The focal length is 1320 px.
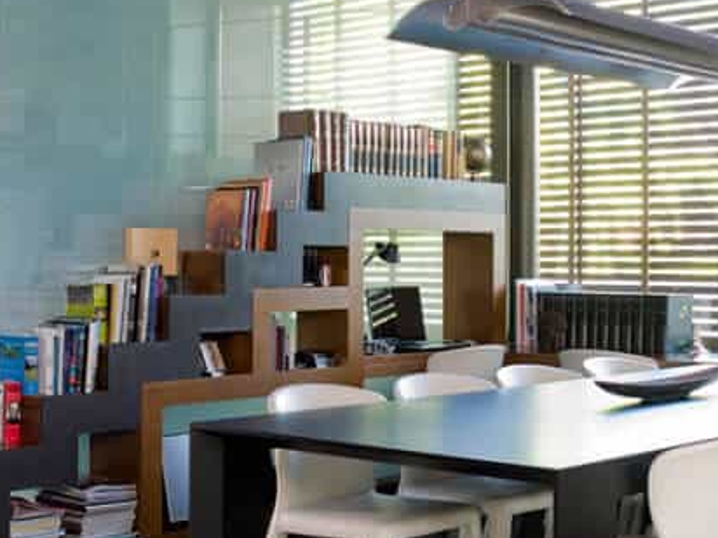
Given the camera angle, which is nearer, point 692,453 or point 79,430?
point 692,453

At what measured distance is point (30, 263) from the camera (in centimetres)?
520

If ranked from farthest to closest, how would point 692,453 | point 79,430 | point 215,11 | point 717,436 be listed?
1. point 215,11
2. point 79,430
3. point 717,436
4. point 692,453

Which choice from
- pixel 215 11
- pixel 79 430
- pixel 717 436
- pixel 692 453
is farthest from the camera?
pixel 215 11

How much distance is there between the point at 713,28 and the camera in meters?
6.84

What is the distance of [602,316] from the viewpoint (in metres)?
6.58

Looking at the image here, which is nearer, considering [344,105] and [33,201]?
[33,201]

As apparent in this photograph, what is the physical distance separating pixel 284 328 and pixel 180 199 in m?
0.76

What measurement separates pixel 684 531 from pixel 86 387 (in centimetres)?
283

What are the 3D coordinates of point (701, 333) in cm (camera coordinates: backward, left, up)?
(-681, -175, -33)

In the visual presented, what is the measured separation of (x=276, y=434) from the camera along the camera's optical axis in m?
3.47

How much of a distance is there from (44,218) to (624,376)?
2344 millimetres

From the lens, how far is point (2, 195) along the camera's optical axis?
200 inches

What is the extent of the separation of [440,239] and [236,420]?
384 cm

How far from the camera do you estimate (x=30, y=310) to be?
520 centimetres

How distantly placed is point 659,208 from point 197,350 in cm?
279

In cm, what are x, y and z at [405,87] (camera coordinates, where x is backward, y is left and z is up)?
(-737, -26, 101)

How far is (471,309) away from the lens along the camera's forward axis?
7313 millimetres

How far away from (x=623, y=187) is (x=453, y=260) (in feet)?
3.30

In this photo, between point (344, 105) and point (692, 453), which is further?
point (344, 105)

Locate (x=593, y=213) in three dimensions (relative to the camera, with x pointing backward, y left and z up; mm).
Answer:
(-7265, -1280, 305)

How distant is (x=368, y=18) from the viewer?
23.1ft

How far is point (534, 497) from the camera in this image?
4237mm
